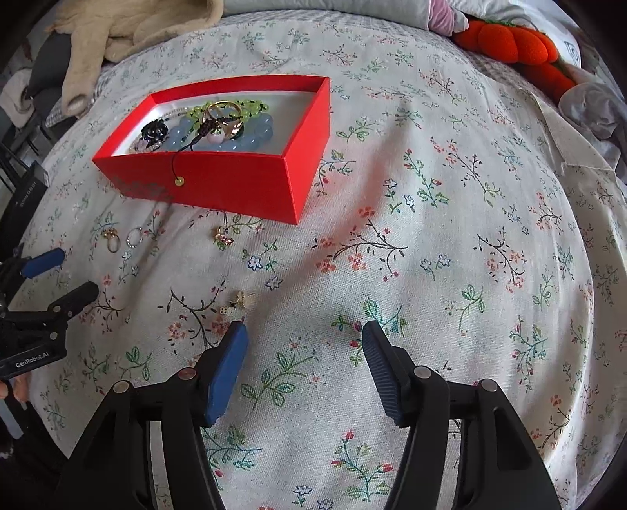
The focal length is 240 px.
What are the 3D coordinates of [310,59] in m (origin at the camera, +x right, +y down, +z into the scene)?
(0.006, -0.322, 0.276)

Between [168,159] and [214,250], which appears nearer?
[168,159]

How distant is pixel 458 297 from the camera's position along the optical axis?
5.11 inches

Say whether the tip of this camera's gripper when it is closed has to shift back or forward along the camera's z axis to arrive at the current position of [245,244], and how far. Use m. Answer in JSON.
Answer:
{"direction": "forward", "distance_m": 0.020}

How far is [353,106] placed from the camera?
0.650ft

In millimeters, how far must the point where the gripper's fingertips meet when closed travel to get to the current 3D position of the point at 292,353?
16

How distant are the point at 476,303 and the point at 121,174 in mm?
277

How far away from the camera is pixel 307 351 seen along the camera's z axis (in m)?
0.122

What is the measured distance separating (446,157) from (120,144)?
295mm

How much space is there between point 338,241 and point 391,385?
0.091 metres

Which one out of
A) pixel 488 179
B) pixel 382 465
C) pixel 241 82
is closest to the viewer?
pixel 382 465

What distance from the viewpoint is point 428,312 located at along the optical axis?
128mm

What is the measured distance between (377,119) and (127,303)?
10.49 inches

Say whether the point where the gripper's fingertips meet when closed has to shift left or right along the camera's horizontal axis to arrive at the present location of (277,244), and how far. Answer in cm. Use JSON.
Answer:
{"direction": "left", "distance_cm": 1.9}

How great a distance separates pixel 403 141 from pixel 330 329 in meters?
0.165

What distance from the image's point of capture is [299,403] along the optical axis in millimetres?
109

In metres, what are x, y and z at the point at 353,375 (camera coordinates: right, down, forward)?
(0.025, 0.059, 0.118)

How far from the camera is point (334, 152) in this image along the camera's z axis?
178 mm

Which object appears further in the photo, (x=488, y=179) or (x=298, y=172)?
(x=488, y=179)

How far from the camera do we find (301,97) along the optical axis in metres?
0.140

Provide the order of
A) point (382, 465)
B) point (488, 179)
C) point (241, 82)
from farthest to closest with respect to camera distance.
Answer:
point (488, 179) → point (241, 82) → point (382, 465)

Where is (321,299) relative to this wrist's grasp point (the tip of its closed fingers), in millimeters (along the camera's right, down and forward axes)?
(7, -17, 3)

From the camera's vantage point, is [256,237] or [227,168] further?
[256,237]

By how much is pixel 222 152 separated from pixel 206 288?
0.081 metres

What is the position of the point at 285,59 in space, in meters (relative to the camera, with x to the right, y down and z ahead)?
(-0.035, -0.330, 0.280)

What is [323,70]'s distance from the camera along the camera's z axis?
252 mm

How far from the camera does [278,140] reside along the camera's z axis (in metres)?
0.127
